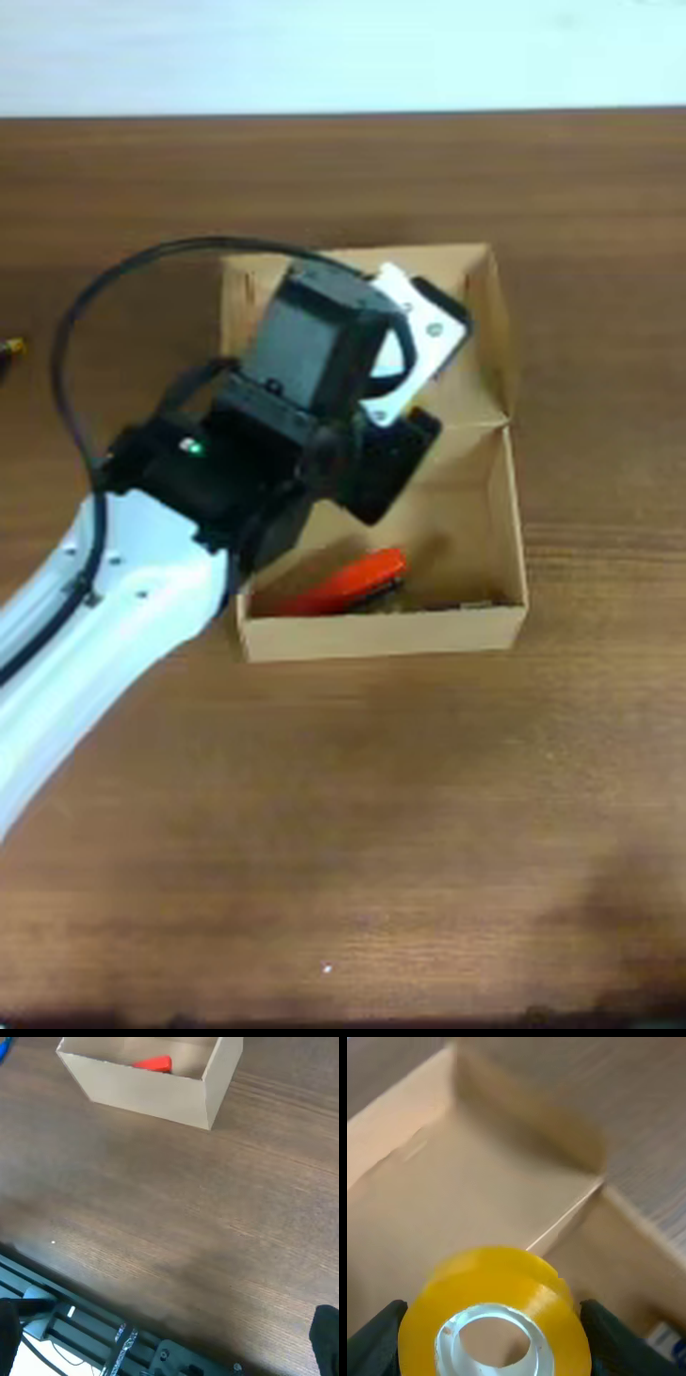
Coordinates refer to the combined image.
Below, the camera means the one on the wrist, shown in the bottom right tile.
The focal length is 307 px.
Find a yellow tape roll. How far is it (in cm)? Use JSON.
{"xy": [507, 1291], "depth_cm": 8.0}
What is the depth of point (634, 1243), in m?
0.265
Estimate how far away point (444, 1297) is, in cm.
8.0
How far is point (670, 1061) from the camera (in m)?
0.314
